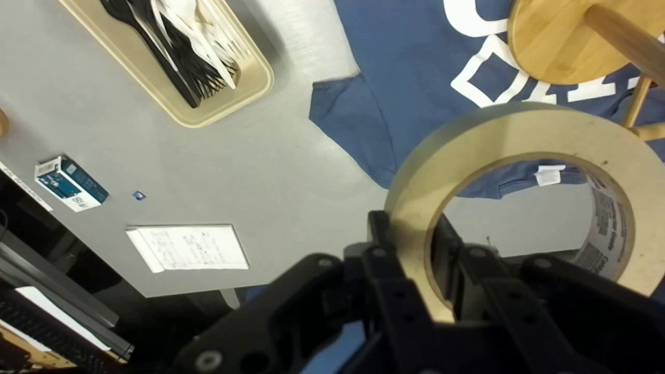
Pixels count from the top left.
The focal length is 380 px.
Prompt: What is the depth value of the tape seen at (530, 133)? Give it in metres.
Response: ~0.139 metres

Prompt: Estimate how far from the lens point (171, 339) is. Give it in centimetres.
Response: ~207.9 centimetres

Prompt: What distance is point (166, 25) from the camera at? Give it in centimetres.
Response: ~43.7 centimetres

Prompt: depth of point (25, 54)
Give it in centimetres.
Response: ~48.6 centimetres

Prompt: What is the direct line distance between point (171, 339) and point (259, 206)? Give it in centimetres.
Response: ~180.3 centimetres

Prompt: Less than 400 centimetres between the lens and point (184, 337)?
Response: yes

